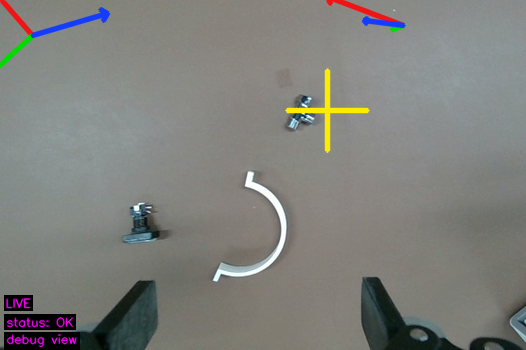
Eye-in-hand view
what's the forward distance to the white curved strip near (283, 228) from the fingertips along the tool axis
41.3 cm.

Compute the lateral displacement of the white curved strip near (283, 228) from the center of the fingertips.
1.0 cm to the right.

